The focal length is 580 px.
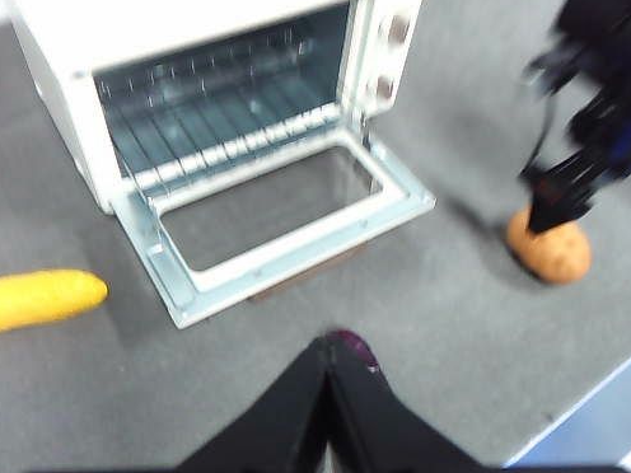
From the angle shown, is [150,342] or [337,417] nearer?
[337,417]

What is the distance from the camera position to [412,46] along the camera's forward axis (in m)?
0.814

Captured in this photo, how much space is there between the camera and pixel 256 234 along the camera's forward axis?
612 millimetres

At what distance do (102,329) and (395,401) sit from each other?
0.490 m

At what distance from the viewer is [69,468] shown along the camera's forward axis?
1.533ft

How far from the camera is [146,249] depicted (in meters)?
0.534

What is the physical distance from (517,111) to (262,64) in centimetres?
33.7

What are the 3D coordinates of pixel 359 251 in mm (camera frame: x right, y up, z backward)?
(47, -16, -613)

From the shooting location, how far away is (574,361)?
562mm

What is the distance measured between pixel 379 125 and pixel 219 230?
25.0cm

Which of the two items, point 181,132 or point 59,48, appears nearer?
point 59,48

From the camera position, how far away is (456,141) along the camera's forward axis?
0.718 meters

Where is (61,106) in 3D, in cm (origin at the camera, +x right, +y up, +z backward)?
(-21.6, 11.1, -50.0)

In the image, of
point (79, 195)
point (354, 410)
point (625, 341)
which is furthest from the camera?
point (79, 195)

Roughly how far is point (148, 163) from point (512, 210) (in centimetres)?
40.6

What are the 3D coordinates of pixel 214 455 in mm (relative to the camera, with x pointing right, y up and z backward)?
(-14, -31, -82)

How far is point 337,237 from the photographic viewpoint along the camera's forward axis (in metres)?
0.560

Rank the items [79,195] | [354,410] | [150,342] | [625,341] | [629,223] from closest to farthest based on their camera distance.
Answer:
[354,410] → [150,342] → [625,341] → [79,195] → [629,223]

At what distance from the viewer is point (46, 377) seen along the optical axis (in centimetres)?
50.7

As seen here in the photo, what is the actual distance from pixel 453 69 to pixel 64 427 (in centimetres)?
63.8

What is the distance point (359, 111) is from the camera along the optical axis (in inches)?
26.27

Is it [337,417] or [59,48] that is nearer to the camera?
[337,417]

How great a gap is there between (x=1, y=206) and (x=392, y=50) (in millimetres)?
438
